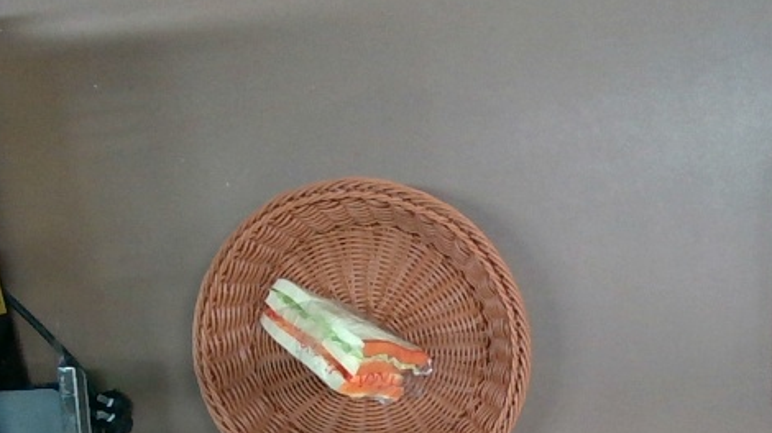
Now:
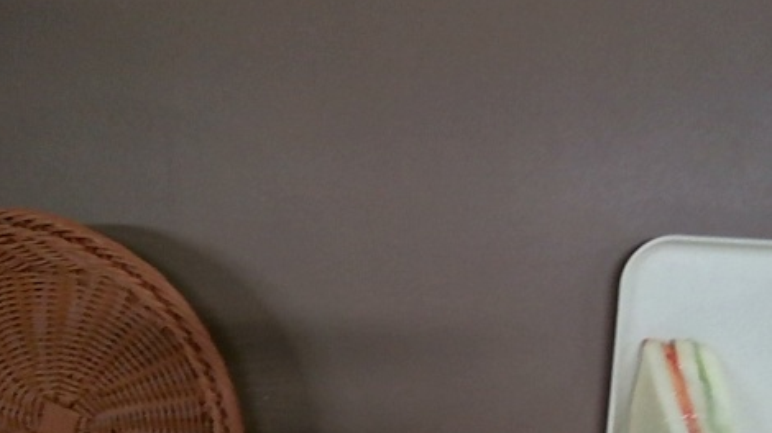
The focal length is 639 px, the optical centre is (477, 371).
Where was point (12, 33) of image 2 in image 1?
[305, 47]
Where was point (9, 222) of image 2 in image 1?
[342, 189]
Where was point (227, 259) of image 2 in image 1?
[482, 202]
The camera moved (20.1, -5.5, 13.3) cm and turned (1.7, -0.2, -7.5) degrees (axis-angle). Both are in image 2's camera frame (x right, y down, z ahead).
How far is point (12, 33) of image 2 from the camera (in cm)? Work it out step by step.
Match in image 1: (305, 47)
Lens distortion: small
Without the rotation = (305, 47) rotated by (-1.7, 0.2, 7.5) degrees = (352, 52)
Disparity in x = 352 - 12 = 340 px
Pixels from centre = 352 - 477 = -125 px
Depth = (focal length * move right - pixels from centre * move ahead) / disparity = (639 * 20.1 - (-125) * 13.3) / 340 = (12843.9 - (-1662.5)) / 340 = 14506.4 / 340 = 42.7 cm
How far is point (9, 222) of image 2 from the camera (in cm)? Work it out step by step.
Match in image 1: (342, 189)
Lens distortion: small
Without the rotation = (342, 189) rotated by (-1.7, 0.2, 7.5) degrees = (369, 194)
Disparity in x = 369 - 9 = 360 px
Pixels from centre = 369 - 477 = -108 px
Depth = (focal length * move right - pixels from centre * move ahead) / disparity = (639 * 20.1 - (-108) * 13.3) / 360 = (12843.9 - (-1436.4)) / 360 = 14280.3 / 360 = 39.7 cm
